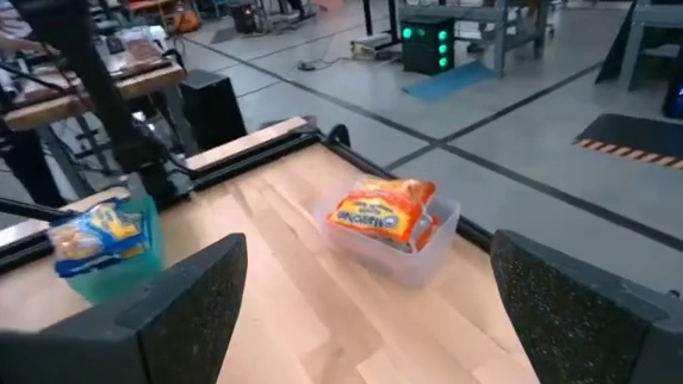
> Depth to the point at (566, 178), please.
210.2 cm
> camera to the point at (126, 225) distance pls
57.3 cm
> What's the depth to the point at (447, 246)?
53.9 cm
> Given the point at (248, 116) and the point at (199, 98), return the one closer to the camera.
The point at (199, 98)
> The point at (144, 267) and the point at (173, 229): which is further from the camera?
The point at (173, 229)
